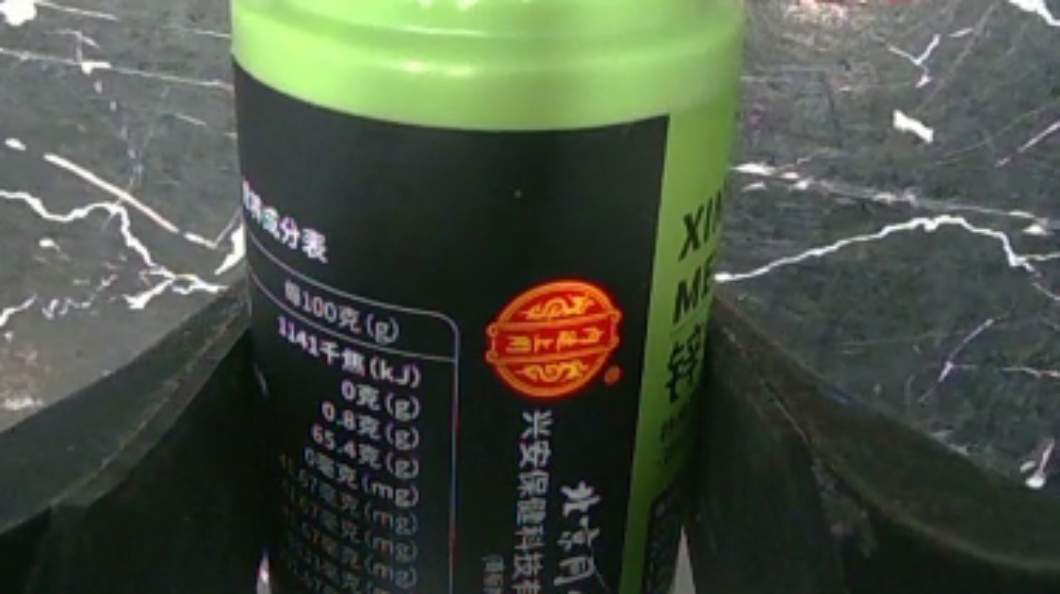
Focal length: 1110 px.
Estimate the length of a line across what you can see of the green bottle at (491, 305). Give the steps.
Physical size: about 4.4 cm
Opposite edges: (252, 305), (708, 305)
Size in the image = 708 - 252 = 456 px
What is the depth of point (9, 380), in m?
0.23
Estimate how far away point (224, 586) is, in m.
0.11
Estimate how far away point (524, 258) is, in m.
0.09
